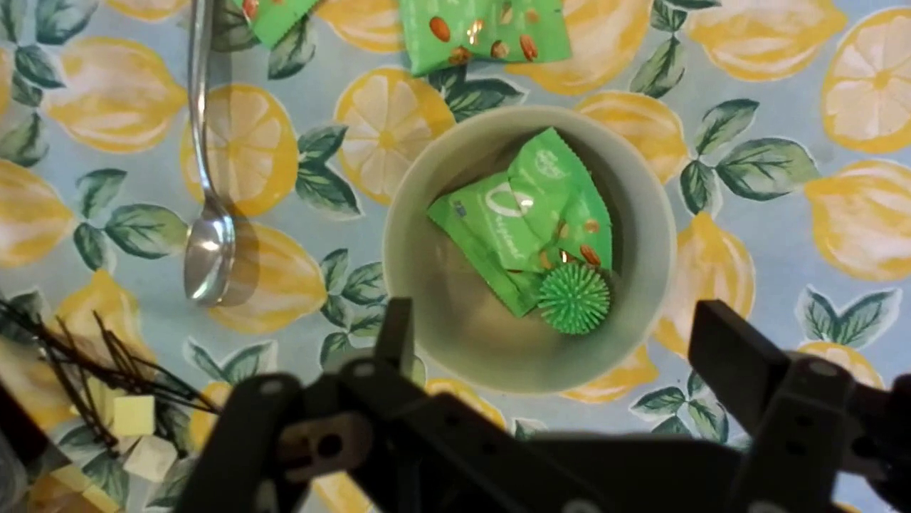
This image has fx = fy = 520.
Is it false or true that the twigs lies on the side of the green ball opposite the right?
true
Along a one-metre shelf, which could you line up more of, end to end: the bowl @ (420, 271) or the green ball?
the green ball
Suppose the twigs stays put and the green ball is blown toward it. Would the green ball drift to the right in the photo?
no
